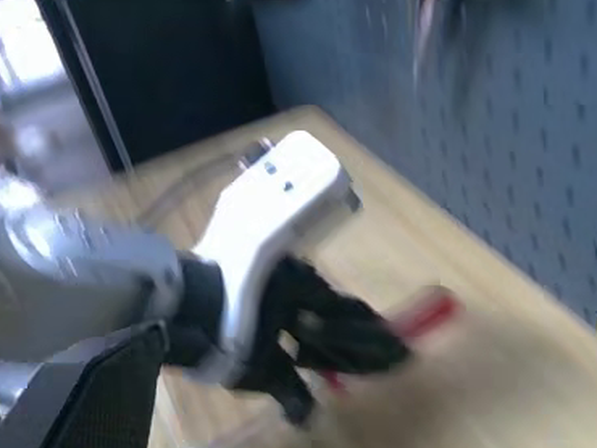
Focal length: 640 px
[request] Which is nearer to us in this shot, point (536, 78) or point (68, 363)?
[reply] Pretty sure it's point (68, 363).
[request] Could you tell me how far apart point (279, 147) and point (468, 410) really are? Use centimetres.
[reply] Best guess: 17.9 cm.
[request] What's the length of the vector from point (536, 78) to point (68, 363)? Use centimetres.
[reply] 29.5 cm or so.
[request] how far point (237, 213) from point (355, 373)
Use centimetres.
[reply] Straight line: 10.2 cm.
[request] Checking: how far is point (481, 62) from my camera right now? Use centimetres.
[reply] 35.7 cm or so.
[request] point (355, 373) further than 10 cm from cam
Reply YES or NO.
[reply] YES.
[request] camera to point (279, 147) distance pls
Use centimetres.
[reply] It's 31.8 cm away.
[request] Tell me the distance from the viewpoint to point (468, 410). Use centimetres.
[reply] Its depth is about 34.6 cm.
